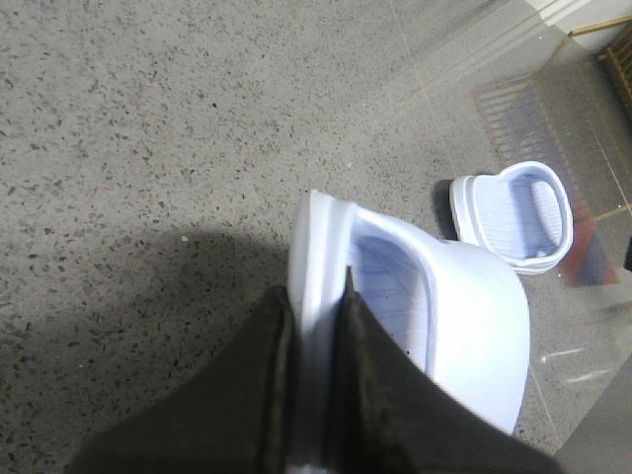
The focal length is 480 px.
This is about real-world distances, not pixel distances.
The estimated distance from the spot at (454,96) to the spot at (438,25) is eleven centimetres.
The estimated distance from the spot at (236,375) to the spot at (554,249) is forty-five centimetres.
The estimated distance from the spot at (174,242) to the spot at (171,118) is seven centimetres.
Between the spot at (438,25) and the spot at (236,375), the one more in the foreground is the spot at (236,375).
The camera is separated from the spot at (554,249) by forty-six centimetres.
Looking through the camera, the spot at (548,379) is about forty-two centimetres away.
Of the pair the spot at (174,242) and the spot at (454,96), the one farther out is the spot at (454,96).
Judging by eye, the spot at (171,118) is twenty-four centimetres from the camera.
